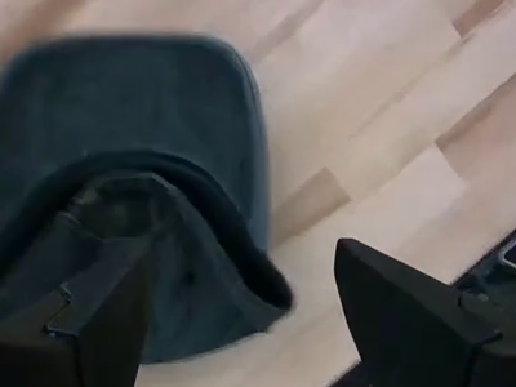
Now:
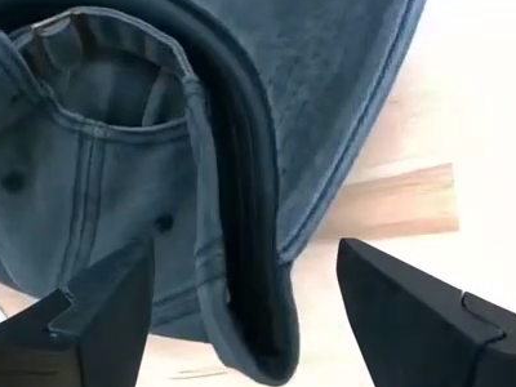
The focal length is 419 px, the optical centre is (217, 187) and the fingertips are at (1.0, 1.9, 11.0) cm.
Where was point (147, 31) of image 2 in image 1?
[136, 177]
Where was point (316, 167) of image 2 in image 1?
[255, 202]
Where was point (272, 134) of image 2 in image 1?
[228, 198]
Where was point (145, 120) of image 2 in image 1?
[153, 223]
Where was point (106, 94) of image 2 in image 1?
[125, 218]
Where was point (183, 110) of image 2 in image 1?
[173, 207]
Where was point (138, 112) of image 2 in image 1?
[147, 220]
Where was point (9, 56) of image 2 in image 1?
[70, 221]
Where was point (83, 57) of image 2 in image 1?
[105, 205]
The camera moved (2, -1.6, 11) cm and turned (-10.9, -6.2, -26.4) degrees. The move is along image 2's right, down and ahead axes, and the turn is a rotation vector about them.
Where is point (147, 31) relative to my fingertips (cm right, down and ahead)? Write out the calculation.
In image 1: (136, 177)
Lens distortion: small
With the camera's turn undone = (136, 177) rotated by (10.9, 6.2, 26.4) degrees = (210, 74)
Disparity in x = 210 - 147 = 63 px
Pixels from centre = 210 - 217 = -7 px
Depth = (focal length × move right - pixels from centre × move ahead) / disparity = (419 × 2 - (-7) × 11) / 63 = (838 - (-77)) / 63 = 915 / 63 = 14.5 cm
Right of the camera = (x - centre x) × depth / focal length = (147 - 217) × 14.5 / 419 = -2.4 cm
Down from the camera = (y - centre y) × depth / focal length = (31 - 187) × 14.5 / 419 = -5.4 cm
From the fingertips = (right, down, depth) - fingertips = (-2.4, -5.4, 14.5) - (1.0, 1.9, 11.0) = (-3.4, -7.3, 3.5) cm
Would the fingertips close on that exact spot? no
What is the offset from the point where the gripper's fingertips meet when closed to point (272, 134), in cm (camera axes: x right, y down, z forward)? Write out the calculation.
In image 1: (228, 198)
Lens distortion: small, but the shift is too small to rely on once the turn is undone
Estimated depth ≈ 12.9 cm
Right of the camera = (x - centre x) × depth / focal length = (272 - 217) × 12.9 / 419 = 1.7 cm
Down from the camera = (y - centre y) × depth / focal length = (134 - 187) × 12.9 / 419 = -1.6 cm
From the fingertips = (right, down, depth) - fingertips = (1.7, -1.6, 12.9) - (1.0, 1.9, 11.0) = (0.7, -3.5, 1.9) cm
Would the fingertips close on that exact spot? no
